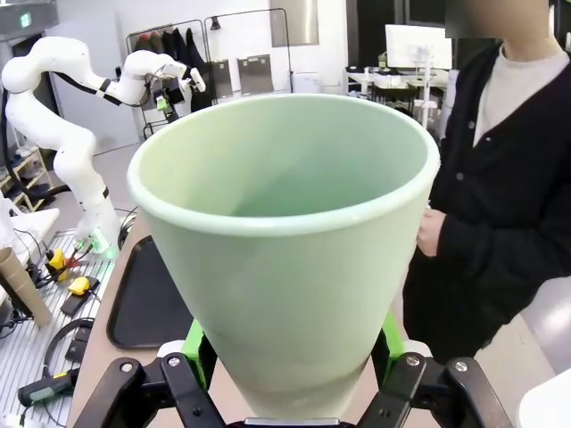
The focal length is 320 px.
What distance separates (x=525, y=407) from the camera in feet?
1.16

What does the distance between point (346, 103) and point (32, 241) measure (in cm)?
131.9

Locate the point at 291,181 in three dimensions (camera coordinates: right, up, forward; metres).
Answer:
(0.001, 0.017, 0.130)

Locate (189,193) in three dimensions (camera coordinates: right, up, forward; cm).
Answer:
(-3.4, 1.1, 10.9)

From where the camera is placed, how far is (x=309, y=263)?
6.5 centimetres

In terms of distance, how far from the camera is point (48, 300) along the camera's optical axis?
810 mm

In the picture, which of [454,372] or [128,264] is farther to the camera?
[128,264]

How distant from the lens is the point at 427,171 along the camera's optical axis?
0.07 m

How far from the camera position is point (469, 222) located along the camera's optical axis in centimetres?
52.5

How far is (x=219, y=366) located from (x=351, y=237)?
0.50 metres

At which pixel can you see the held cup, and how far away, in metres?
(285, 251), 0.062 metres

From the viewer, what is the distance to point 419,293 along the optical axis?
2.394 feet

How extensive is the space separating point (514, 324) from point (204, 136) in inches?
76.57

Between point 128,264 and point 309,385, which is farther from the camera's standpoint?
point 128,264

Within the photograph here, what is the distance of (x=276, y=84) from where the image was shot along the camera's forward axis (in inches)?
161.45

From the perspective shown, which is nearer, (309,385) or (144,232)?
(309,385)

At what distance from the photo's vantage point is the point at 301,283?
0.223 ft

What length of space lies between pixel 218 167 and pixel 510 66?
1.828ft
